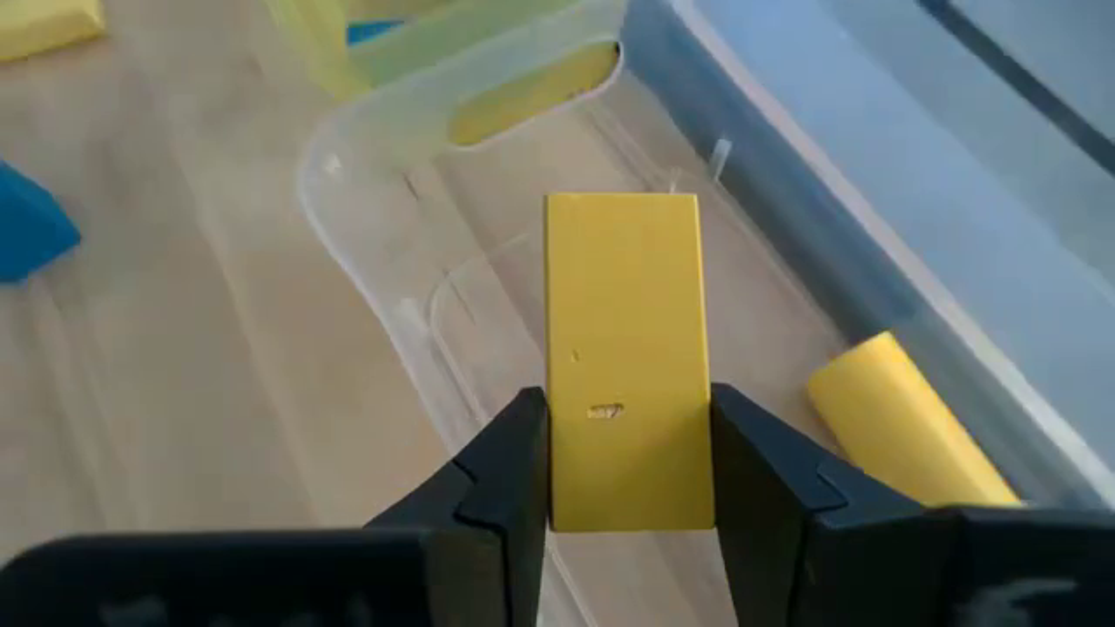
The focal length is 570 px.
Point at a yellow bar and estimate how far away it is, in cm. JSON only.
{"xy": [624, 288], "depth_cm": 10.3}
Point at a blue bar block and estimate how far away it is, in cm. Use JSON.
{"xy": [40, 234], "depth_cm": 20.2}
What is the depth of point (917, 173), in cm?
22.2
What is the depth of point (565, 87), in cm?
23.9
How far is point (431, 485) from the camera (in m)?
0.069
